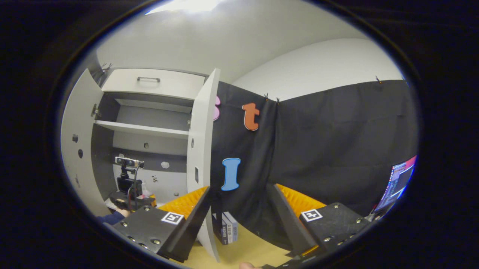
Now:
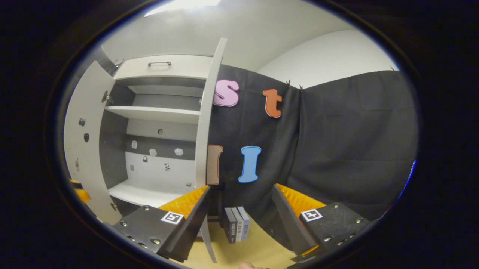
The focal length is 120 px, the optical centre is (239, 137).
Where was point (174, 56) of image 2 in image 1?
[163, 72]
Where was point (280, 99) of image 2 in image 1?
[257, 113]
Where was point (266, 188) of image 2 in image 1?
[247, 195]
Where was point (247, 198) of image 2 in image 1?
[231, 204]
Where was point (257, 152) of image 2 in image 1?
[237, 163]
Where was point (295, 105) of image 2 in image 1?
[271, 118]
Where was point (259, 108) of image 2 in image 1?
[238, 121]
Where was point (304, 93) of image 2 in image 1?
[280, 106]
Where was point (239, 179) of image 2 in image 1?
[222, 188]
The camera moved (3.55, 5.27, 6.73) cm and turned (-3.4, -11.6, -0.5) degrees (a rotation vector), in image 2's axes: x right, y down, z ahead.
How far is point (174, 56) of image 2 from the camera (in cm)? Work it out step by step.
Match in image 1: (163, 72)
Lens distortion: too large to triangulate
Estimated depth ≈ 37.1 cm
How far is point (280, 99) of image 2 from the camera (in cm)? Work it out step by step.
Match in image 1: (257, 113)
Lens distortion: too large to triangulate
Estimated depth ≈ 93.6 cm
